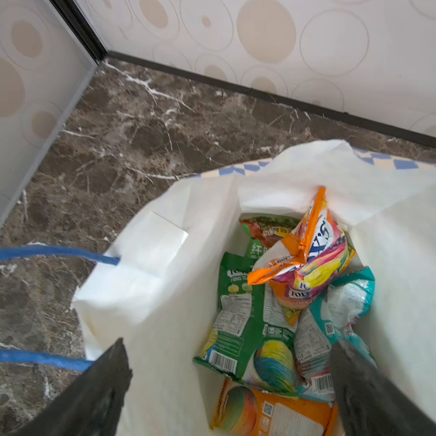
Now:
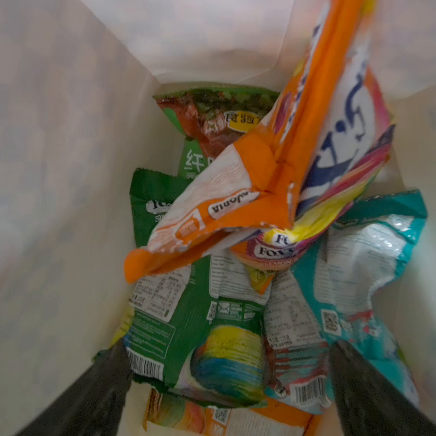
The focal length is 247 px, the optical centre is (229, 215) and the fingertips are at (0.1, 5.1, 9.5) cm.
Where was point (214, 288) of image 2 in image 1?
[266, 318]
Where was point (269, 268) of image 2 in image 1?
[296, 307]
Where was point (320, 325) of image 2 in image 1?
[325, 334]
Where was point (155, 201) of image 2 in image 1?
[232, 270]
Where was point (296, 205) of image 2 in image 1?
[306, 258]
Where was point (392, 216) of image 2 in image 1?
[358, 280]
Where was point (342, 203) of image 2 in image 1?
[331, 270]
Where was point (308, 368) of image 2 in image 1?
[321, 367]
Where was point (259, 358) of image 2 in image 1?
[292, 366]
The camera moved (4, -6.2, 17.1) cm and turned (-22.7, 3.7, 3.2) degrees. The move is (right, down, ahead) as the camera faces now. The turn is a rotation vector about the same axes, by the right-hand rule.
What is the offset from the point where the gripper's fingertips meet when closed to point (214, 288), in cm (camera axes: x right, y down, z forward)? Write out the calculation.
In image 1: (266, 318)
Lens distortion: small, but non-square pixels can throw off triangulation
Depth by eye ~ 18.1 cm
Right of the camera ~ -1.1 cm
Down from the camera ~ 5.0 cm
Offset = (right, down, depth) - fingertips = (-1.1, 5.0, 18.1) - (0.1, 5.1, 9.5) = (-1.2, -0.1, 8.6) cm
Is that point where the fingertips would close? no
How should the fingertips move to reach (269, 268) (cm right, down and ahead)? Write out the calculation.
In image 1: (296, 307)
Lens distortion: small, but non-square pixels can throw off triangulation
Depth by eye ~ 17.5 cm
Right of the camera ~ 2.9 cm
Down from the camera ~ 3.5 cm
Offset = (right, down, depth) - fingertips = (2.9, 3.5, 17.5) - (0.1, 5.1, 9.5) = (2.8, -1.6, 8.0) cm
Is that point where the fingertips would close? no
